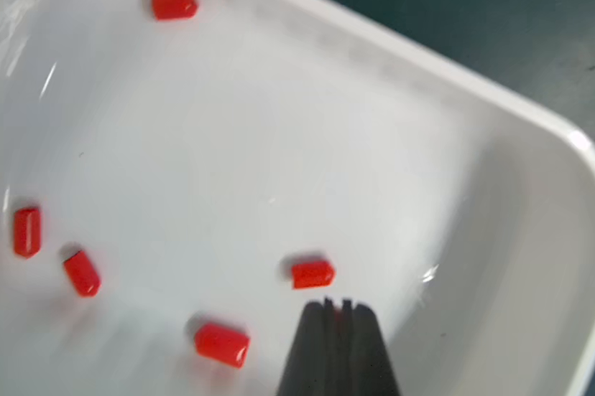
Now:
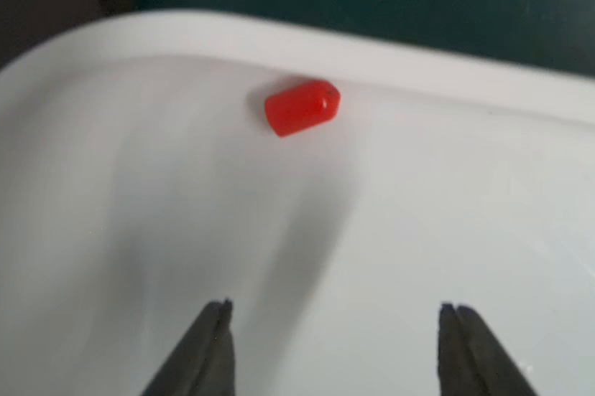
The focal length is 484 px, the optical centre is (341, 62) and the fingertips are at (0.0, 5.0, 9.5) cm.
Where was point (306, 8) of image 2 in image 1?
out of view
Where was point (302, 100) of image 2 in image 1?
[175, 3]
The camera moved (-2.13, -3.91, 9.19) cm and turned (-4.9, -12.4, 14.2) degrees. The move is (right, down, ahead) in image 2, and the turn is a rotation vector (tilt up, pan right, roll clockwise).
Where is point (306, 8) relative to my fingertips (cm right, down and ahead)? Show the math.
Match in image 1: out of view, so can't triangulate
Depth: about 12.5 cm
Right of the camera = (x - centre x) * depth / focal length = (306 - 341) * 12.5 / 484 = -0.9 cm
Down from the camera = (y - centre y) * depth / focal length = (8 - 62) * 12.5 / 484 = -1.4 cm
From the fingertips = (right, down, depth) - fingertips = (-0.9, -1.4, 12.5) - (0.0, 5.0, 9.5) = (-0.9, -6.4, 3.0) cm
Between the fingers? no
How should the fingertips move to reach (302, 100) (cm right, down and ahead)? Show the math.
Match in image 1: (175, 3)
Lens distortion: small
Without the rotation = (175, 3) rotated by (4.9, 12.4, -14.2) degrees = (270, -7)
Disparity in y = -7 - 100 = -107 px
Pixels from centre = -7 - 62 = -69 px
Depth = (focal length * move down - pixels from centre * move ahead) / disparity = (484 * (-3.91) - (-69) * 9.19) / (-107) = (-1892.44 - (-634.11)) / (-107) = -1258.33 / (-107) = 11.8 cm
Right of the camera = (x - centre x) * depth / focal length = (302 - 341) * 11.8 / 484 = -1.0 cm
Down from the camera = (y - centre y) * depth / focal length = (100 - 62) * 11.8 / 484 = 0.9 cm
From the fingertips = (right, down, depth) - fingertips = (-1.0, 0.9, 11.8) - (0.0, 5.0, 9.5) = (-1.0, -4.1, 2.3) cm
Between the fingers? no
